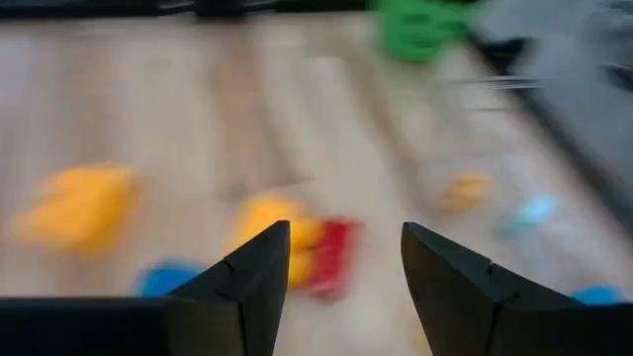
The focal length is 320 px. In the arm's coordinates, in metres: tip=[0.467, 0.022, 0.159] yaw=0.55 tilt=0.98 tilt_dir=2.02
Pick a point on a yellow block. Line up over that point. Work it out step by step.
Yellow block: at (73, 222)
Going straight down, the gripper lands at: (300, 327)
Offset right in the image ≈ -0.174 m
Offset up in the image ≈ 0.059 m
Image right, in the arm's axes = (cos(yaw), sin(yaw)) = (cos(0.55), sin(0.55)) = (0.853, 0.523)
Image up, in the arm's axes = (-sin(yaw), cos(yaw)) = (-0.523, 0.853)
Move = offset right × image right + offset up × image up = -0.174 × (0.853, 0.523) + 0.059 × (-0.523, 0.853) = (-0.179, -0.041) m
Goal = tip + move = (0.467, 0.022) + (-0.179, -0.041) = (0.288, -0.019) m
Distance to move = √((-0.179)² + (-0.041)²) = 0.184 m
Lined up before the move (within 0.02 m)? 0.184 ≥ 0.02, so no
